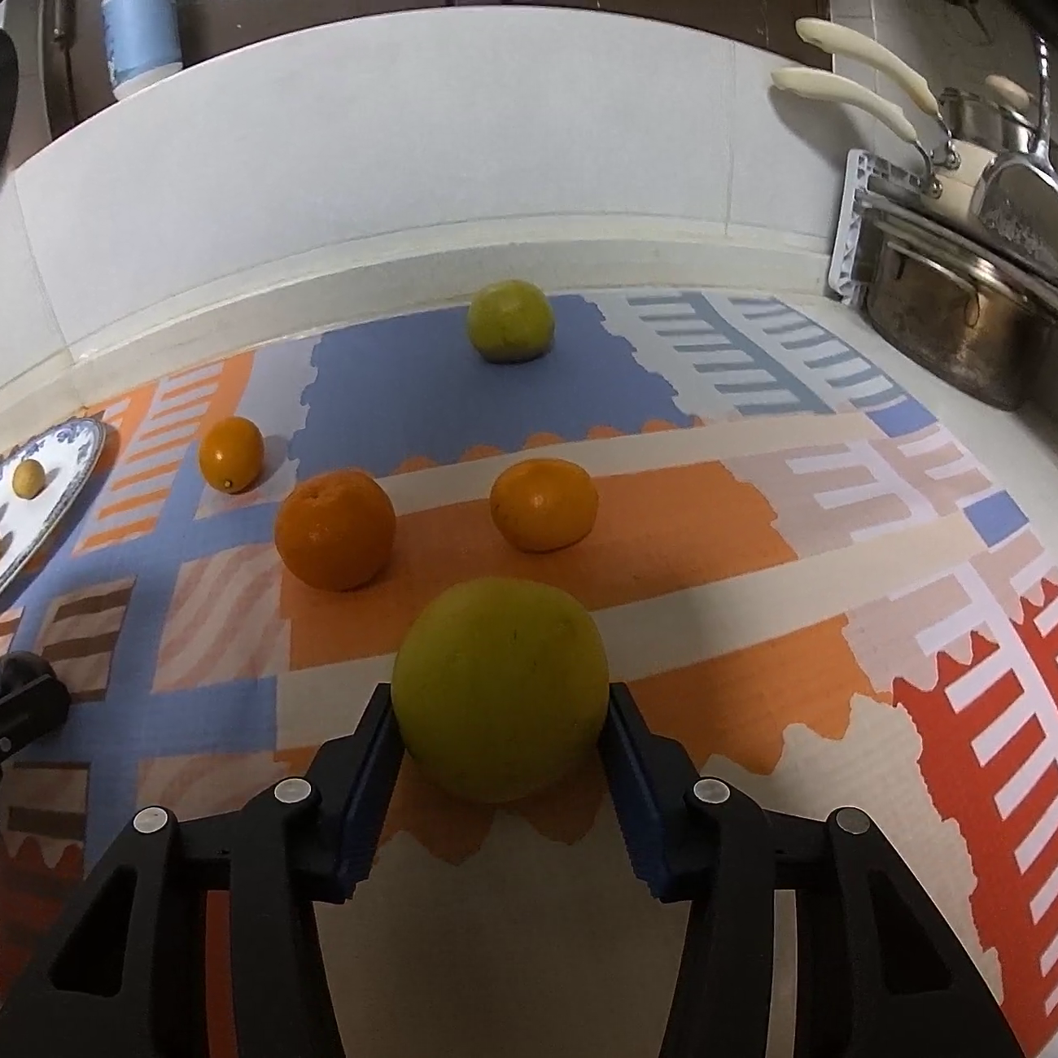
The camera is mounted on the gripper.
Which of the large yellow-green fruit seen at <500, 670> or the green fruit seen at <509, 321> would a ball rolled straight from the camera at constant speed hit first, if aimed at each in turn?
the large yellow-green fruit
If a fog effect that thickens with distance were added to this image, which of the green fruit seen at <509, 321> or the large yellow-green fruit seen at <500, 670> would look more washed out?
the green fruit
